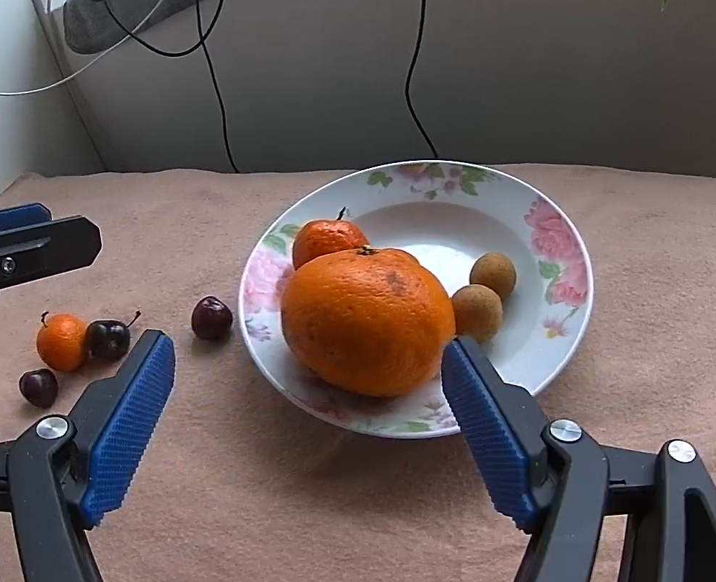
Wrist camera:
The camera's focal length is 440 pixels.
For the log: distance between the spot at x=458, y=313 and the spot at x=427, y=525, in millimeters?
94 mm
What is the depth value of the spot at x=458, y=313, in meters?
0.199 m
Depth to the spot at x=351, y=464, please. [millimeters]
185 mm
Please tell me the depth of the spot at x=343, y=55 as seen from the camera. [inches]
15.7 in
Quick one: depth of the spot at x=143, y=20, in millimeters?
361 mm
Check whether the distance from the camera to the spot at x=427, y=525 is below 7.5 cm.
no
